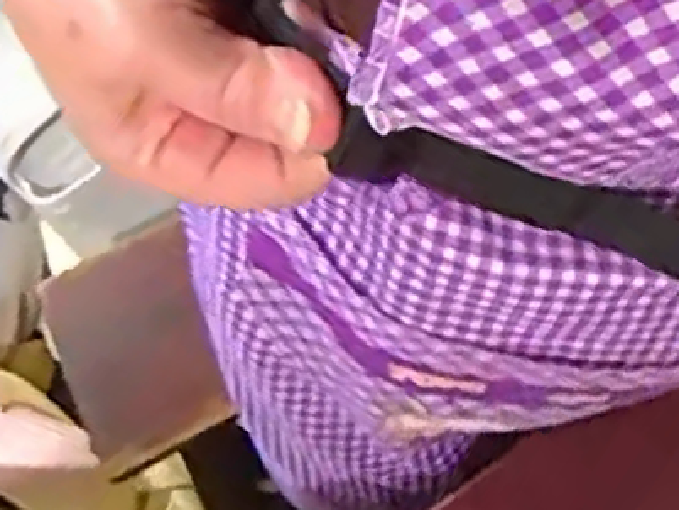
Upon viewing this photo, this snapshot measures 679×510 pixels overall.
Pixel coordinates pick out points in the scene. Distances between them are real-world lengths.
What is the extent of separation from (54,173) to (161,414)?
0.290 meters

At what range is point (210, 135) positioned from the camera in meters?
0.274

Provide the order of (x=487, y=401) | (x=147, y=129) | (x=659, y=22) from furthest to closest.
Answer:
(x=487, y=401), (x=147, y=129), (x=659, y=22)

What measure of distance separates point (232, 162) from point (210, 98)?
0.075ft

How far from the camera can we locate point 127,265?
782 mm

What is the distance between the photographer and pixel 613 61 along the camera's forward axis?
167mm

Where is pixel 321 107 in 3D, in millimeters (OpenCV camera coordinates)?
(-4, -36, 254)

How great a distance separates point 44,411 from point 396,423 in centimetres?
75.7

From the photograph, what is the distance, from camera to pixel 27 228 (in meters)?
1.116

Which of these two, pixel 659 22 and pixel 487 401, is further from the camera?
pixel 487 401

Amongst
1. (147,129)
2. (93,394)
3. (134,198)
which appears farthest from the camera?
(134,198)

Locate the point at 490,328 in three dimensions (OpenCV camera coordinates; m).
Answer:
(0.049, 0.023, 0.335)

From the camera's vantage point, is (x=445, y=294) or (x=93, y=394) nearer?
(x=445, y=294)

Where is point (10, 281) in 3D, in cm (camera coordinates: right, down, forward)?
(-34.1, 2.4, 113.8)

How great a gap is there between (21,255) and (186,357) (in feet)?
1.384

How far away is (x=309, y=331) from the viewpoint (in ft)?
1.387

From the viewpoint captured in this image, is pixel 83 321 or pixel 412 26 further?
pixel 83 321

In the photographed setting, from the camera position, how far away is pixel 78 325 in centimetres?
76.8

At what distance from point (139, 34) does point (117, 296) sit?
0.543 metres

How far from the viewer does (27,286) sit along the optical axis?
1.143 m

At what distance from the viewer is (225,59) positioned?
25.7cm

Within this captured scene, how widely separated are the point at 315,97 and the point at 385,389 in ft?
0.576

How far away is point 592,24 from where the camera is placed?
0.530ft
